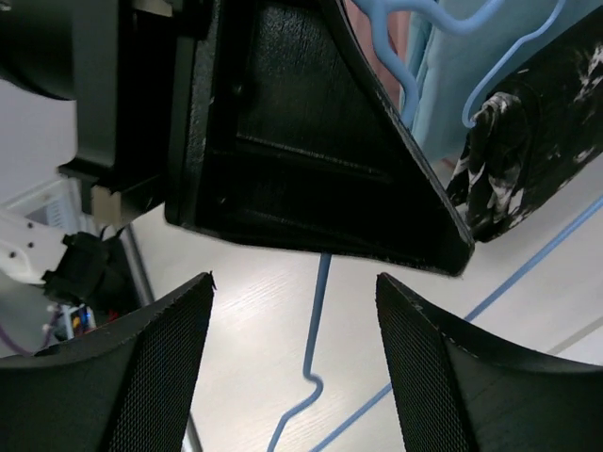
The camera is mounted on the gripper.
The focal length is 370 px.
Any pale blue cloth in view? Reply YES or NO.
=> YES.
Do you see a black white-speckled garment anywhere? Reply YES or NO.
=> YES.
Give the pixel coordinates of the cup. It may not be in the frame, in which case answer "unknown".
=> unknown
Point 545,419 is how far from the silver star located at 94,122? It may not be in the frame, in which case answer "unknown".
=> unknown
